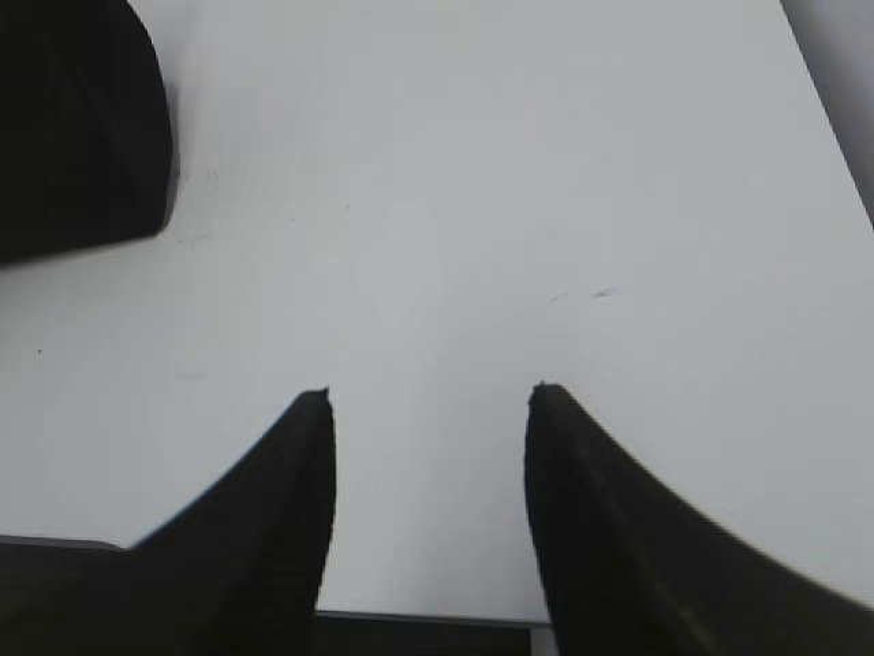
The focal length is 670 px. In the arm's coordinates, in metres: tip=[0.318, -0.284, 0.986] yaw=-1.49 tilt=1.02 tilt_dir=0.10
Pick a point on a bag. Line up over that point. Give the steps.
Bag: at (75, 130)
Going straight down, the gripper lands at: (435, 625)
Gap right in the picture ≈ -0.181 m
Gap up in the picture ≈ 0.221 m
Picture right, in the arm's axes = (cos(yaw), sin(yaw)) = (cos(-1.49), sin(-1.49)) = (0.081, -0.997)
Picture up, in the arm's axes = (-sin(yaw), cos(yaw)) = (0.997, 0.081)
Move = gap right × picture right + gap up × picture up = -0.181 × (0.081, -0.997) + 0.221 × (0.997, 0.081) = (0.206, 0.198) m
New position = tip + move = (0.318, -0.284) + (0.206, 0.198) = (0.524, -0.086) m
Distance to move = √(0.206² + 0.198²) = 0.286 m
Already lined up (within 0.02 m)? 0.286 ≥ 0.02, so no
